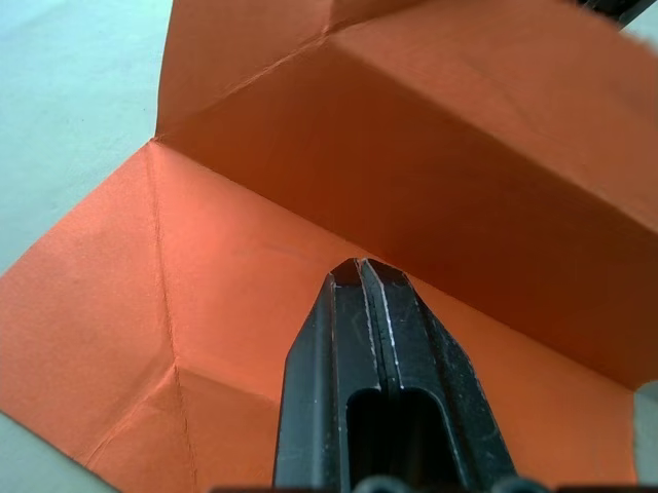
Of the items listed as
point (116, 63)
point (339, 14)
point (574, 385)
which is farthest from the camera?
point (116, 63)

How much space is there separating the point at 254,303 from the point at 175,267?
2.1 cm

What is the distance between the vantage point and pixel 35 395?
94 millimetres

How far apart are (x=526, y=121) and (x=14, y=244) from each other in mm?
116

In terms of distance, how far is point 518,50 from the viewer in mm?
84

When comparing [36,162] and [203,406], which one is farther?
[36,162]

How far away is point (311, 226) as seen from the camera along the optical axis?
0.109m

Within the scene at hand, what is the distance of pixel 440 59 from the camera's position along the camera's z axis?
0.077 m

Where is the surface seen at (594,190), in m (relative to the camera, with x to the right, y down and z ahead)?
(0.050, -0.010, 0.076)

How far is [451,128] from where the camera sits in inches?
3.10

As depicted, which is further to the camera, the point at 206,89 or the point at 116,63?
the point at 116,63

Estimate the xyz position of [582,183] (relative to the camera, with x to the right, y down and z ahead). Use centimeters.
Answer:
(4.8, -1.2, 7.6)

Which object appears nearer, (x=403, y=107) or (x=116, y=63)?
(x=403, y=107)

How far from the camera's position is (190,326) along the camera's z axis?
0.295 ft

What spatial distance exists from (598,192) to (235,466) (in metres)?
0.087

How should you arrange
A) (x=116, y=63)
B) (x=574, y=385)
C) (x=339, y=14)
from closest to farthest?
(x=339, y=14), (x=574, y=385), (x=116, y=63)

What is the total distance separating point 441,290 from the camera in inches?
4.17

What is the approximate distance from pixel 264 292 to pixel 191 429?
33mm

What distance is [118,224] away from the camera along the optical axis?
0.101 meters

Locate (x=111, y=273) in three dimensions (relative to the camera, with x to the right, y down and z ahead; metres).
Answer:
(-0.052, 0.007, 0.096)

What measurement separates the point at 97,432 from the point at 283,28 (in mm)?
97

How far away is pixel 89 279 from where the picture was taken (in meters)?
0.095

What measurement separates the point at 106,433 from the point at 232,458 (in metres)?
0.029
